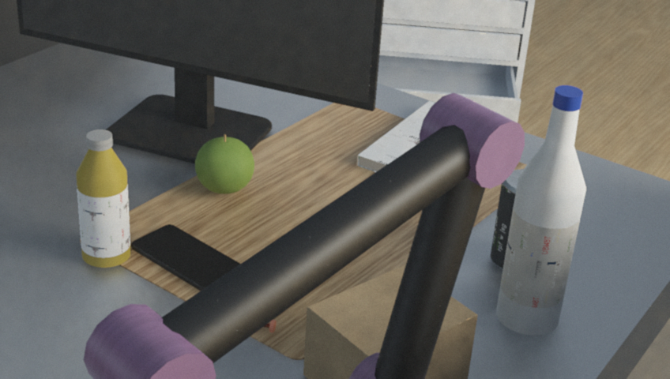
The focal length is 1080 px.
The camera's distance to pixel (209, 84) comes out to 1.63 metres.
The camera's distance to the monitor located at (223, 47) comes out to 1.56 metres.
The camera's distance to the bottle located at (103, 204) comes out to 1.30 metres.
